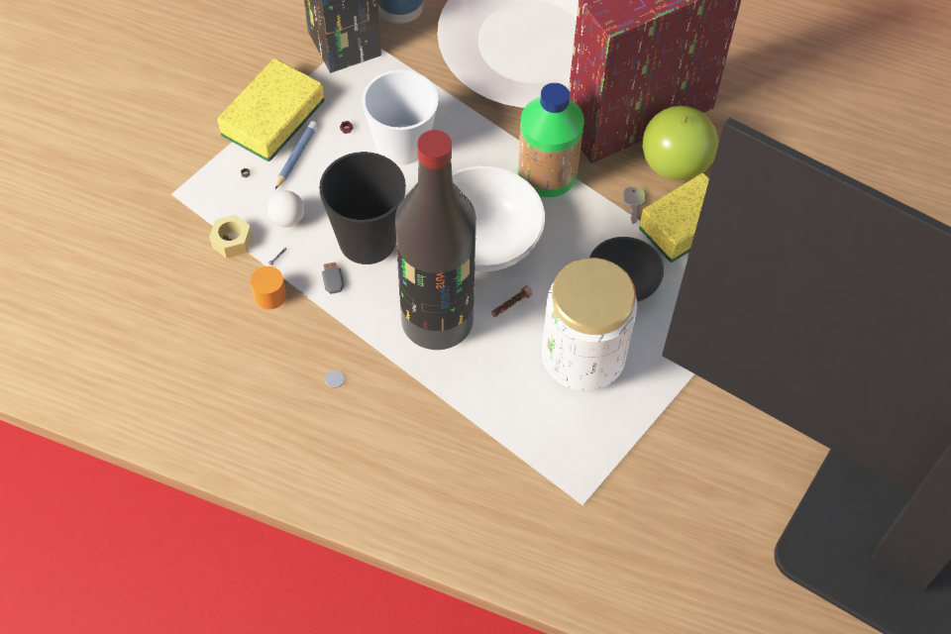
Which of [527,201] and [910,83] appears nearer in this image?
[527,201]

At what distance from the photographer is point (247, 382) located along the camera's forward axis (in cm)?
144.8

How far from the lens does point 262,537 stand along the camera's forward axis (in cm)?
204.6

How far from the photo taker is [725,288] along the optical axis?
3.909 feet

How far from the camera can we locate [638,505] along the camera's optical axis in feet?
4.55

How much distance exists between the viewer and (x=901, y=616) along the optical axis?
1324mm

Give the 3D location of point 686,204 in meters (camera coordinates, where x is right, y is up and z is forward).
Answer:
(0.226, 0.121, 1.521)

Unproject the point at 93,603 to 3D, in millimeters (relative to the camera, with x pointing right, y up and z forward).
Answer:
(-536, -403, 1992)

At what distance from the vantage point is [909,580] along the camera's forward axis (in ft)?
4.38

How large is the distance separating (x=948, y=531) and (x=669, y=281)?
0.42 m

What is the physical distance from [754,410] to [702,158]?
0.28 meters

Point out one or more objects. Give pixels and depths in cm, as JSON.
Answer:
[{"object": "bottle", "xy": [436, 251], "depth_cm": 130.7}, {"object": "ball", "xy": [285, 208], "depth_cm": 151.1}]

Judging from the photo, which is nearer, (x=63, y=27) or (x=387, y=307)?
(x=387, y=307)

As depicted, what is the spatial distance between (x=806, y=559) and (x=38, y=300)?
2.714ft

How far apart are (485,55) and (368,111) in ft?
0.65

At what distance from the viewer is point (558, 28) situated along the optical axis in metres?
1.69

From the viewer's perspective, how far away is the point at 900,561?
131.6cm

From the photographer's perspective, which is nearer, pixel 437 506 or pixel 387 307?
pixel 437 506
